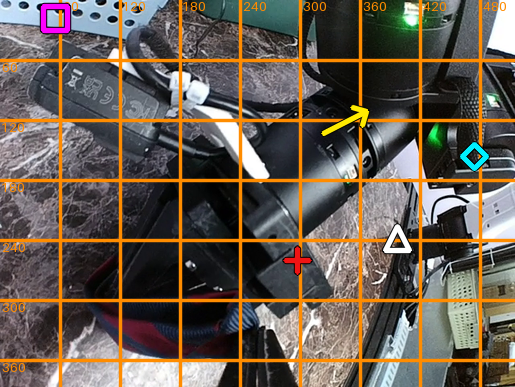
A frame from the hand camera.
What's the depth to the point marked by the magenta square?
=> The distance from the camera to the point marked by the magenta square is 5.6 inches.
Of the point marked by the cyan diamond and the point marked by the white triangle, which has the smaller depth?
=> The point marked by the cyan diamond and the point marked by the white triangle differ in depth, and the closer of them is the point marked by the cyan diamond.
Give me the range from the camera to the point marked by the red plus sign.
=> The depth at the point marked by the red plus sign is 3.7 inches.
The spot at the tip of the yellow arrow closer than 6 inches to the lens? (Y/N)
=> Y
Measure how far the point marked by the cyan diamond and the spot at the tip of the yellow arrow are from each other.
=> Straight-line distance, the point marked by the cyan diamond to the spot at the tip of the yellow arrow: 2.4 inches.
